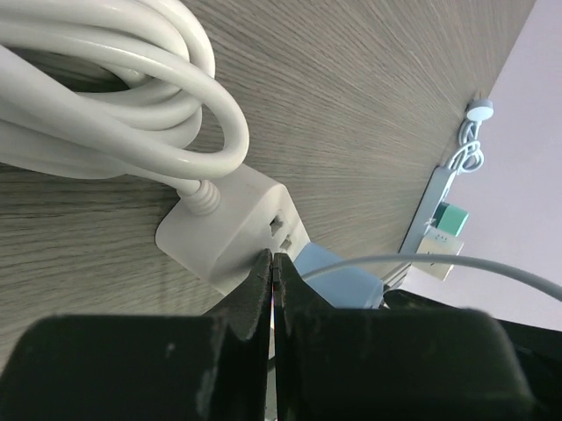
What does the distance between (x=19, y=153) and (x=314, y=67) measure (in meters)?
0.14

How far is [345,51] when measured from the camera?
187mm

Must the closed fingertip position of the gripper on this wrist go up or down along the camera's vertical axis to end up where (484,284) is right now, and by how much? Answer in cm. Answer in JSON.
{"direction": "down", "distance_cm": 14.1}

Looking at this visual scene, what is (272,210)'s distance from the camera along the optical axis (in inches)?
5.40

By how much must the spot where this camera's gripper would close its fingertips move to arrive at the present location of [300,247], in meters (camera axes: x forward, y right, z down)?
(0.025, 0.013, 0.000)

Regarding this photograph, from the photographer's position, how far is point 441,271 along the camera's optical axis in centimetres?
57.1

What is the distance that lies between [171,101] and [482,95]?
0.66 meters

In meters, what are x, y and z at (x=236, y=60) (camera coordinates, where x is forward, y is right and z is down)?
(0.129, -0.017, -0.057)

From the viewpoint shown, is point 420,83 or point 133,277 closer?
point 133,277

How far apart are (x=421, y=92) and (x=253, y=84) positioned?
241mm

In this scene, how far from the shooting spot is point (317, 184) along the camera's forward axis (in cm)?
23.1

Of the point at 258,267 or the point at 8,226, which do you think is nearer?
the point at 8,226

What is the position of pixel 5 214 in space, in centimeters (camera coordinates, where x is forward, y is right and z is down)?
(9.0, -7.3, 0.1)

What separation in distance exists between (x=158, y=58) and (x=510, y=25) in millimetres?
651

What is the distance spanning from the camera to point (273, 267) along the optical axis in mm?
123

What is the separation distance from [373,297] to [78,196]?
0.426ft

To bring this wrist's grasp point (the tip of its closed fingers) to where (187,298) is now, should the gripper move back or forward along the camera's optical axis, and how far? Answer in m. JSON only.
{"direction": "forward", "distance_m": 0.022}

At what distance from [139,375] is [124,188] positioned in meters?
0.10

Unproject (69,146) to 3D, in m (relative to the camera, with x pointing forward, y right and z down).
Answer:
(0.077, -0.048, -0.015)

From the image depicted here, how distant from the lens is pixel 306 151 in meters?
0.20

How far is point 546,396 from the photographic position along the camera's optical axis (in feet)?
0.49

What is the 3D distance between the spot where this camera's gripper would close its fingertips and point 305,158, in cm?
7.5

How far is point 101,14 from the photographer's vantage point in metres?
0.07

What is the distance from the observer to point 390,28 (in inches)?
8.54

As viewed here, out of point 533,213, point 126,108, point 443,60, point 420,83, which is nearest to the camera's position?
point 126,108

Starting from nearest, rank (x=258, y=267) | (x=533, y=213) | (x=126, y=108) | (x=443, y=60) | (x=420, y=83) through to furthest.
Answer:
(x=126, y=108) → (x=258, y=267) → (x=420, y=83) → (x=443, y=60) → (x=533, y=213)

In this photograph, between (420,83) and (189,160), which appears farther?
(420,83)
